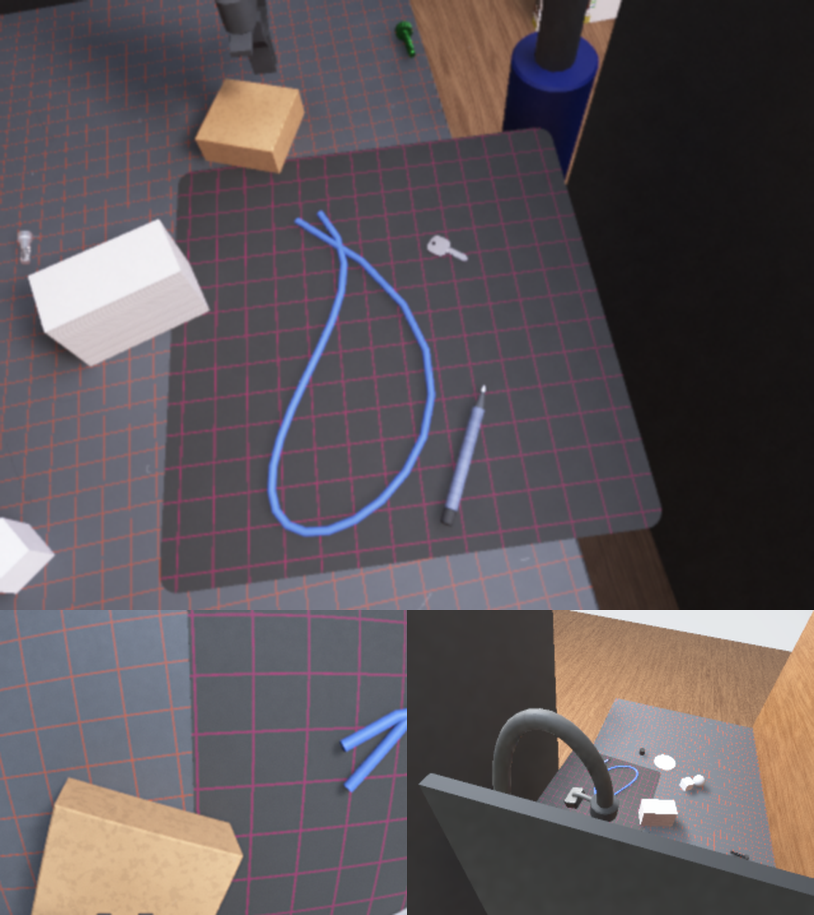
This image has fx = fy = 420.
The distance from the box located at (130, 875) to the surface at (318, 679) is 12.2 cm.
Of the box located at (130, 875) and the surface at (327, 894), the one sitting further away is the surface at (327, 894).
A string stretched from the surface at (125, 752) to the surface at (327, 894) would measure 14.1 cm.
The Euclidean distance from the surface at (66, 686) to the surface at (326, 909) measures 18.8 cm.
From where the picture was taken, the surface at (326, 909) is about 23.0 cm away.
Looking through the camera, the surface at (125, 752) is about 18.7 cm away.
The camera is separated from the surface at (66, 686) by 17.4 cm.
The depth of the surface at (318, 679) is 18.8 cm.
